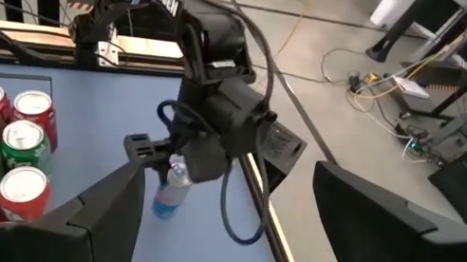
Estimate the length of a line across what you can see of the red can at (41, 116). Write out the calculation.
True size ≈ 8.3 cm
Opposite edges: (17, 95), (56, 129)
Apparent size = √((56 − 17)² + (129 − 95)²) = 52 px
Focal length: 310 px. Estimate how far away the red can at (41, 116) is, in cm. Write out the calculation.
Distance = focal length × true size ÷ apparent size = 310 × 8.3 ÷ 52 = 49.5 cm
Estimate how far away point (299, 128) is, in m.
2.247
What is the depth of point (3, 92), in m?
0.493
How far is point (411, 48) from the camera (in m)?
4.017
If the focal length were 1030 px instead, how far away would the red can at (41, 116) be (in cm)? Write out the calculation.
Distance = focal length × true size ÷ apparent size = 1030 × 8.3 ÷ 52 = 164.4 cm
